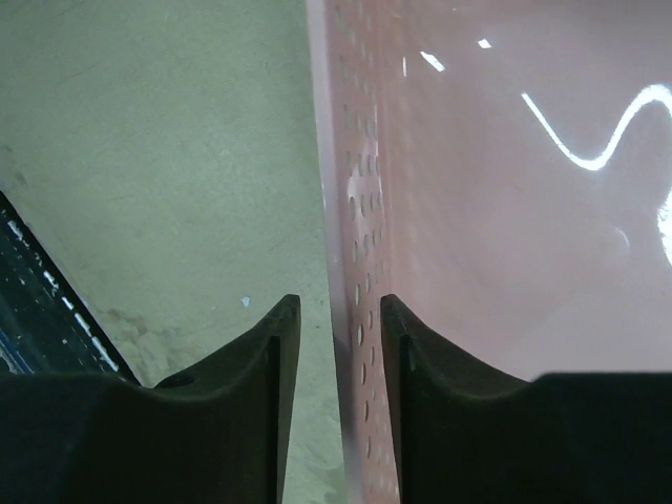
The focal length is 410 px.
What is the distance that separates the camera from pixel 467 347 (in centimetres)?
21.1

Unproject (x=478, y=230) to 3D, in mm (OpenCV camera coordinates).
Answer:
(65, -13, 199)

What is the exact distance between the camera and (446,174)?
0.197 meters

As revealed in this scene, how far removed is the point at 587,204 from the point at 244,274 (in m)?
0.176

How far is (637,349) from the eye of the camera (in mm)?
193

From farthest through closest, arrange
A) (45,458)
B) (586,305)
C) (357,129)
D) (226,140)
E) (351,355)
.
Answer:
(226,140) > (586,305) > (357,129) > (351,355) > (45,458)

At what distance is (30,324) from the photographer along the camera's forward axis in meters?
0.269

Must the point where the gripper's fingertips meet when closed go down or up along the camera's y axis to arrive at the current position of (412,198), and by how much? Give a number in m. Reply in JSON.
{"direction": "up", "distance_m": 0.045}

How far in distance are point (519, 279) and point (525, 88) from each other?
8.8cm

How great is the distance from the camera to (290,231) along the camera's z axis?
22.1 cm

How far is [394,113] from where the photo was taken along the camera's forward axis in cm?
19.7

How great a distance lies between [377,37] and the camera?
0.628 ft

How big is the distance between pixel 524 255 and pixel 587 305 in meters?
0.038

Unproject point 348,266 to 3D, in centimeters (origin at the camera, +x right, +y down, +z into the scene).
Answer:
(0.2, 0.3, 14.3)

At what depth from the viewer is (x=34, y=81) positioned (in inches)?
9.38

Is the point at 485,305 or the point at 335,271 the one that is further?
the point at 485,305

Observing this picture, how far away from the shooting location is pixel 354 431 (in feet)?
0.460

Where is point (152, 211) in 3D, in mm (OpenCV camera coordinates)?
(-110, -27, 237)

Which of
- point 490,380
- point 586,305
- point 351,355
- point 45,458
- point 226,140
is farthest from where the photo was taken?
point 226,140

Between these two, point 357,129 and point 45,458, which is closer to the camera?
point 45,458

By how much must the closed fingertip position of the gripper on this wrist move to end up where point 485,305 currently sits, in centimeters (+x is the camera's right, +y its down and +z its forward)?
(7.2, 0.8, 5.5)

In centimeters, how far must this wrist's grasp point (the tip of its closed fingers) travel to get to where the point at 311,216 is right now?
7.8

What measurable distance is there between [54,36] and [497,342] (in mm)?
294

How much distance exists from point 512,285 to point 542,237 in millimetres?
26

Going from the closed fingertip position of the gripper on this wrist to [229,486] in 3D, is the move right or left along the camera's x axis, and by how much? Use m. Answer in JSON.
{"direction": "left", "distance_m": 0.017}

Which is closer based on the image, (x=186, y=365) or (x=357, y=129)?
(x=357, y=129)

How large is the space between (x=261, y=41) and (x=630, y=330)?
0.227m
